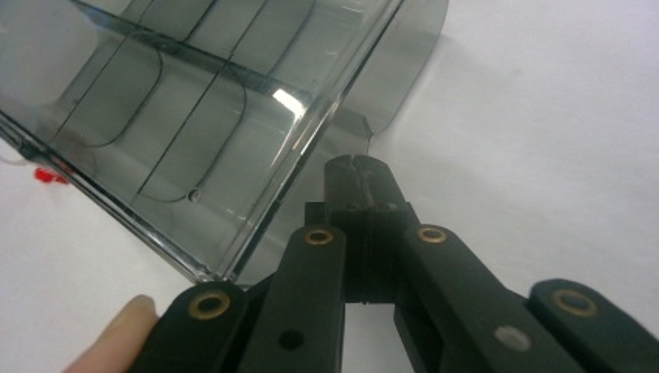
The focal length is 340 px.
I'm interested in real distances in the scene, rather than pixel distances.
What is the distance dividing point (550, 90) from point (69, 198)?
0.716ft

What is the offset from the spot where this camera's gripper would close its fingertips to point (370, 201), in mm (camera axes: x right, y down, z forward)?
(1, -3, -30)

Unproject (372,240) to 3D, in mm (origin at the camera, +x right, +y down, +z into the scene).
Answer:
(10, 13, 79)

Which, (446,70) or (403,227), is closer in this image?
(403,227)

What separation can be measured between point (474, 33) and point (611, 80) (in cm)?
5.0

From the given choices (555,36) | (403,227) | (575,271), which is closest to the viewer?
(403,227)

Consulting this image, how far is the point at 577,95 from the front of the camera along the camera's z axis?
0.117 meters

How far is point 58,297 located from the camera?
0.493 feet

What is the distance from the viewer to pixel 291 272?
0.207ft

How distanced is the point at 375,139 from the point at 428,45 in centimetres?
4.7

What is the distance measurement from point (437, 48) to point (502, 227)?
7.6 centimetres

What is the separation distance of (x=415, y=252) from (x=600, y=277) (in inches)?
2.80

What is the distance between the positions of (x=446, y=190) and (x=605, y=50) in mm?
76

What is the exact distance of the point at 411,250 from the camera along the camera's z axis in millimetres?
70

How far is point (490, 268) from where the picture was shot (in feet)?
0.353

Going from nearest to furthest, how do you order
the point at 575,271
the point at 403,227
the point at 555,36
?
the point at 403,227, the point at 575,271, the point at 555,36

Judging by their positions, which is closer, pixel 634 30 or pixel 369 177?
pixel 369 177

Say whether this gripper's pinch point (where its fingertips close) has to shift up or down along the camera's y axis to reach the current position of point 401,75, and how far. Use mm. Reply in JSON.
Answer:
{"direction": "up", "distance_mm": 50}

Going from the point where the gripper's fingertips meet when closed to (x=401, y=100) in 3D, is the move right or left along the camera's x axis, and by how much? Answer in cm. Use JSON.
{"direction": "right", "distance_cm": 2.0}

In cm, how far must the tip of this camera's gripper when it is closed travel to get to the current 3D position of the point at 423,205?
2.6

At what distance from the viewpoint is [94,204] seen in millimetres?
161

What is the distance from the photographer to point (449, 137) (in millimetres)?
125

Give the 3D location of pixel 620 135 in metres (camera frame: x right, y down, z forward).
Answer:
(0.096, -0.016, 0.110)

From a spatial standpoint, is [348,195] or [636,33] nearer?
[348,195]

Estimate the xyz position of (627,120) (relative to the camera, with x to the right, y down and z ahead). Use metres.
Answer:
(0.098, -0.022, 0.111)

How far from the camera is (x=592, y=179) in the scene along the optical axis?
0.108 m

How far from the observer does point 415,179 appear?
0.123 metres
